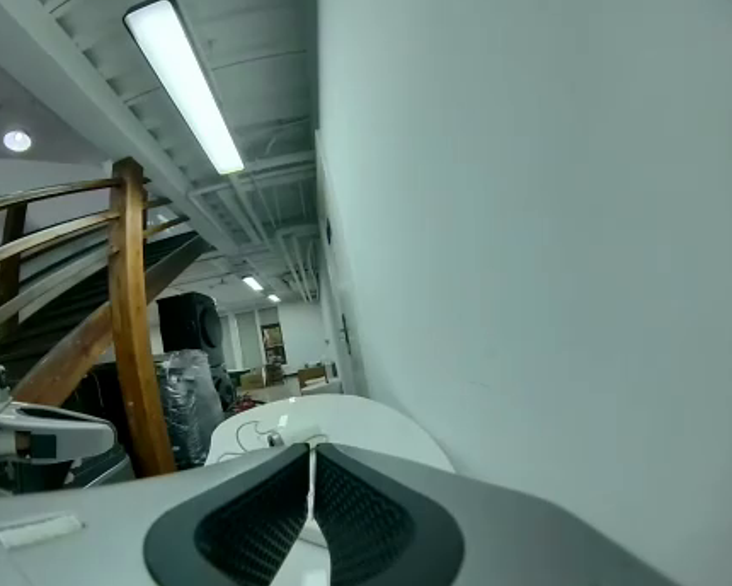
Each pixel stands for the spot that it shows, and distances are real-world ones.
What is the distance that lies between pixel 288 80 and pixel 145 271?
1.54 metres

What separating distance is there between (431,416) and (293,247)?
9.596 ft

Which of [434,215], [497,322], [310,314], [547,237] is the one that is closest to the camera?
[547,237]

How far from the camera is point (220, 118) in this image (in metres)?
1.07

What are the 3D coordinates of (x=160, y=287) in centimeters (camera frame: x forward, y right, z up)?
(151.0, -146.1, 7.7)

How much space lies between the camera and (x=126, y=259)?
100.9 centimetres

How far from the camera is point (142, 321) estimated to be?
1060 millimetres

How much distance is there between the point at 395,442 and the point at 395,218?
493 mm

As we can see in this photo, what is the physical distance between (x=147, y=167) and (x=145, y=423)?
1.58 metres

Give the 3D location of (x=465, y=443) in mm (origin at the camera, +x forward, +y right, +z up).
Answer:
(385, 173, -242)

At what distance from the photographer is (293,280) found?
12.824 feet

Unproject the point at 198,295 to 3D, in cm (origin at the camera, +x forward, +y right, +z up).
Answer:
(226.5, -167.4, 0.5)

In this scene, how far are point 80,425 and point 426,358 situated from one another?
54.2 centimetres

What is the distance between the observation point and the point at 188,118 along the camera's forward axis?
984mm

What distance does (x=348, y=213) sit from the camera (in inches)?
41.65

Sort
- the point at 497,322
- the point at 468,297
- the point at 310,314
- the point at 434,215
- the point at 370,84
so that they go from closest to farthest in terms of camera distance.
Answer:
1. the point at 497,322
2. the point at 468,297
3. the point at 434,215
4. the point at 370,84
5. the point at 310,314

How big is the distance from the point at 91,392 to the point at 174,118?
75.60 inches

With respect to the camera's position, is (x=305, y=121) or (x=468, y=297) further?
(x=305, y=121)

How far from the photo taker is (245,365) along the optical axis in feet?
12.87

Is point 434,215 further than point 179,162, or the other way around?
point 179,162

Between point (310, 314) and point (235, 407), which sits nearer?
point (235, 407)

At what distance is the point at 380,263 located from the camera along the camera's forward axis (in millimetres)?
745

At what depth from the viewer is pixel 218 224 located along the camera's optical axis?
7.661ft
